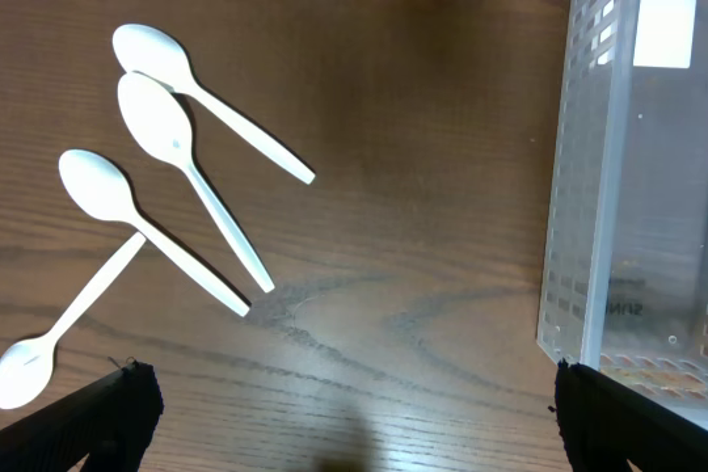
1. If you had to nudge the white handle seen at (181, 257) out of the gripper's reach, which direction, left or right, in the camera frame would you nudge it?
Left
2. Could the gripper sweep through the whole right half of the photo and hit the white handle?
No
